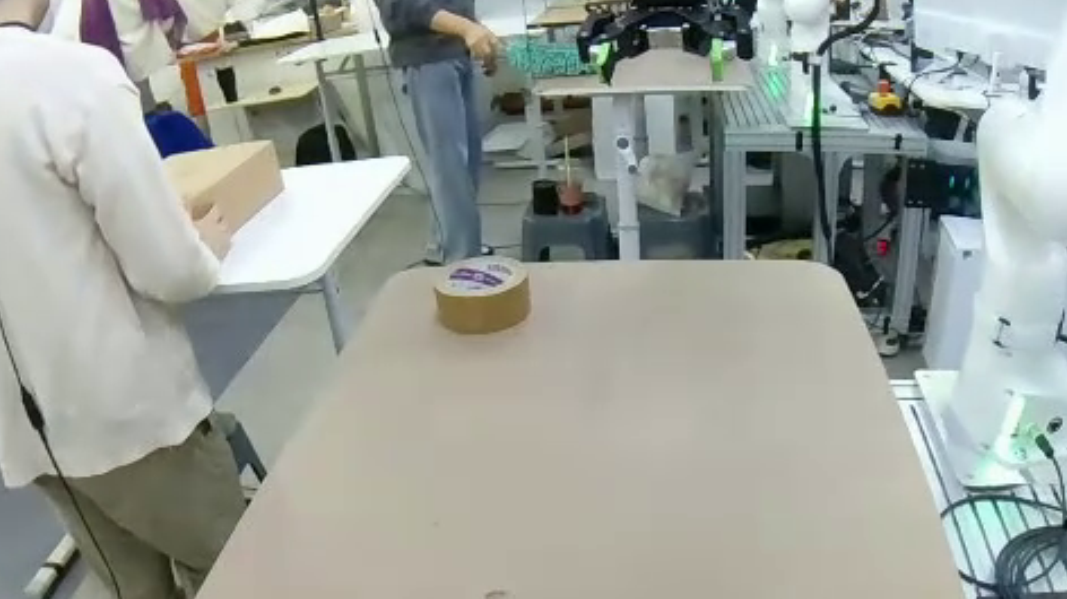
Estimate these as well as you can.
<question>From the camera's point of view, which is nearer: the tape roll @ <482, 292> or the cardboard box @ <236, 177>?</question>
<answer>The tape roll.</answer>
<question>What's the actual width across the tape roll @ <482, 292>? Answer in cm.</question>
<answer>10.8 cm.</answer>
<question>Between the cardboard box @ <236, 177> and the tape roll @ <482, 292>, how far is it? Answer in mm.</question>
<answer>695 mm.</answer>
